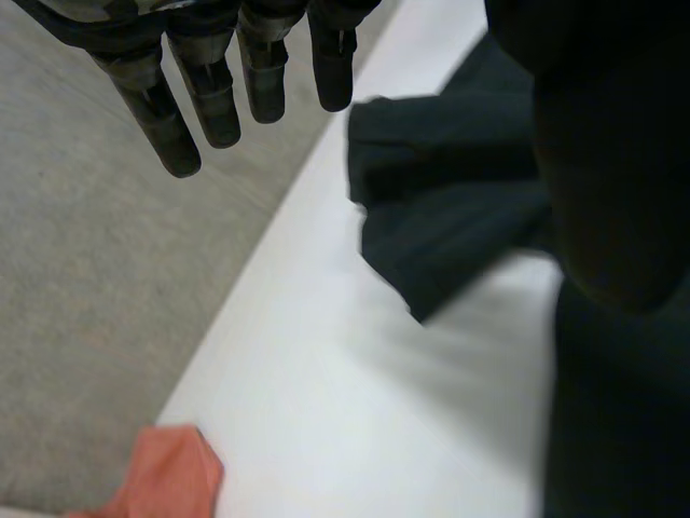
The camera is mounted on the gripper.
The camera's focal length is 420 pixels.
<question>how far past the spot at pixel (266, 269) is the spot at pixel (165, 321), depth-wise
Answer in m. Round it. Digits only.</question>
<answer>0.09</answer>
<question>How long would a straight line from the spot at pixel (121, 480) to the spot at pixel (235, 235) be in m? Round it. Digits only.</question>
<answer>0.44</answer>
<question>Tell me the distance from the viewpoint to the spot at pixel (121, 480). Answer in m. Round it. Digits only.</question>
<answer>0.68</answer>
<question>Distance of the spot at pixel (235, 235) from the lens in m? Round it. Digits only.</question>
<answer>0.74</answer>
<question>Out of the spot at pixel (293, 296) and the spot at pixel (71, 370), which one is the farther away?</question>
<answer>spot at pixel (71, 370)</answer>
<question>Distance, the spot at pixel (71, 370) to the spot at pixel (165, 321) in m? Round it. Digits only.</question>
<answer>0.15</answer>
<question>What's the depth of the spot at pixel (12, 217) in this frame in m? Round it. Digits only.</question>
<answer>0.58</answer>
